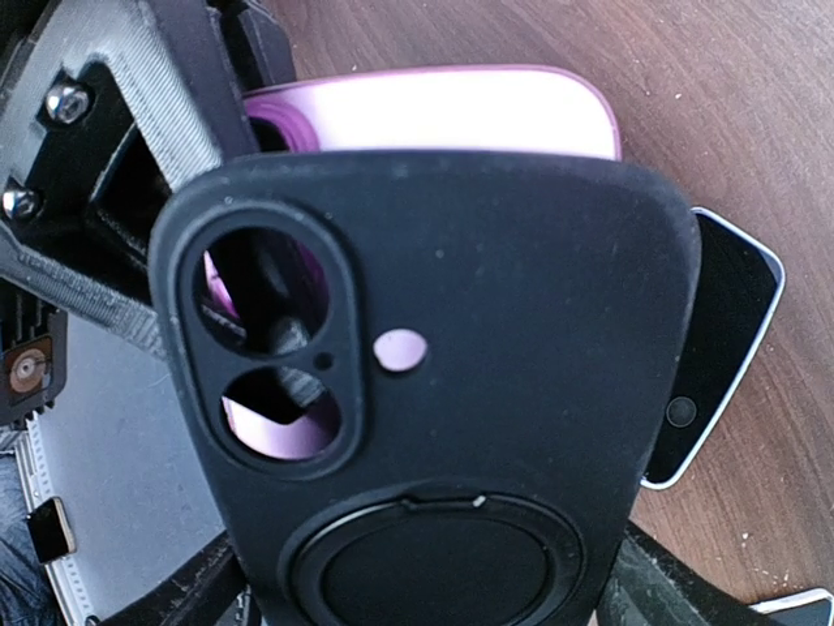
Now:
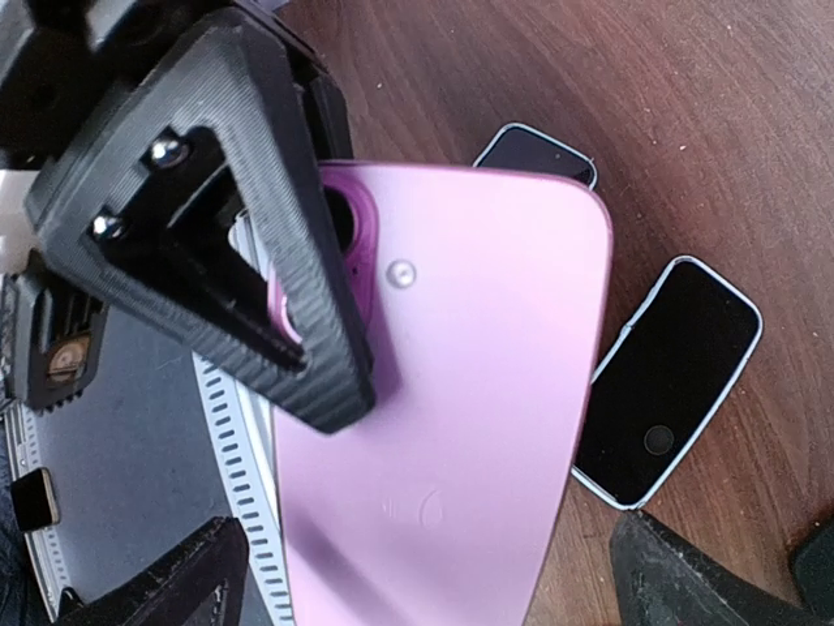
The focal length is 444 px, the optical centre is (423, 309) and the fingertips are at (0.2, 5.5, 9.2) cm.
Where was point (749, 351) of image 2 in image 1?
[774, 304]
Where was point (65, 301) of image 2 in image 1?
[12, 303]
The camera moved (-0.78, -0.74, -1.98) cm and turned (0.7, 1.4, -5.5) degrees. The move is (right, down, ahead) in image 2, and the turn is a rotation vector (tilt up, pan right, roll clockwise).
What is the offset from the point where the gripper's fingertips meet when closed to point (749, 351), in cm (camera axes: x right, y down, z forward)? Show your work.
Match in image 1: (774, 304)
Lens distortion: too large to triangulate
Estimated depth ≈ 21.9 cm
Right of the camera ≈ 20.0 cm
Down from the camera ≈ 2.6 cm
From the fingertips = (right, down, depth) − fingertips = (20.0, 2.6, 21.9) − (0.2, 5.5, 9.2) = (19.8, -2.9, 12.7) cm
Between the fingers? no
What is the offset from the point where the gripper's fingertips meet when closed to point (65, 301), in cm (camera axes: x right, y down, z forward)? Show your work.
Match in image 1: (12, 303)
Lens distortion: too large to triangulate
Estimated depth ≈ 10.2 cm
Right of the camera ≈ -10.7 cm
Down from the camera ≈ -0.2 cm
From the fingertips = (right, down, depth) − fingertips = (-10.7, -0.2, 10.2) − (0.2, 5.5, 9.2) = (-10.9, -5.7, 1.0) cm
Between the fingers? no
